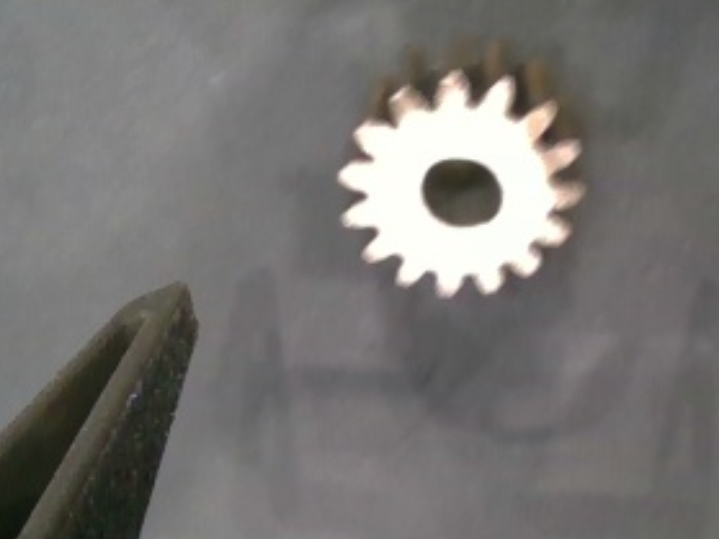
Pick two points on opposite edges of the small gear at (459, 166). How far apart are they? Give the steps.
Real span ≈ 3.7 cm
Endpoints: (449, 73), (471, 278)
Span in the image = √((471 − 449)² + (278 − 73)²) = 206 px
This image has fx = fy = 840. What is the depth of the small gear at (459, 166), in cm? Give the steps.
Distance = focal length × real span / span in the image = 840 × 3.7 / 206 = 15.1 cm
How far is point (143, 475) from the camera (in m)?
0.109
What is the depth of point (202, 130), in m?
0.164
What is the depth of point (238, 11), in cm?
15.0
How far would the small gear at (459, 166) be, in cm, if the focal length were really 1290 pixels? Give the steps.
Distance = focal length × real span / span in the image = 1290 × 3.7 / 206 = 23.2 cm
